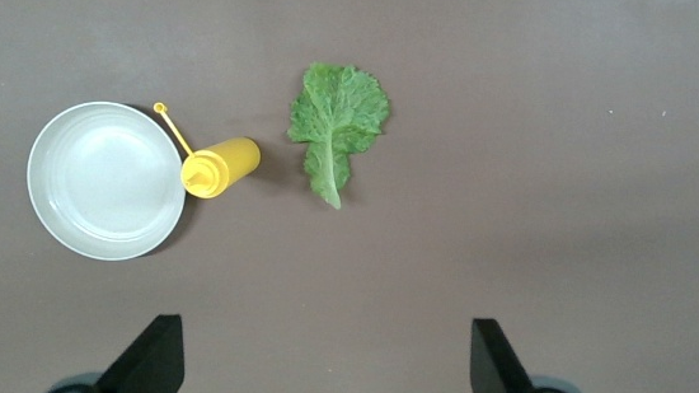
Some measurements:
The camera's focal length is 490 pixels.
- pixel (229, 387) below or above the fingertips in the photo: below
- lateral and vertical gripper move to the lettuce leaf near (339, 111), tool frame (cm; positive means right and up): -1.4, 5.7
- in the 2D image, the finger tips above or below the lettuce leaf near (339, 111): below
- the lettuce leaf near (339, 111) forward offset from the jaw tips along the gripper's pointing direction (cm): 43.5
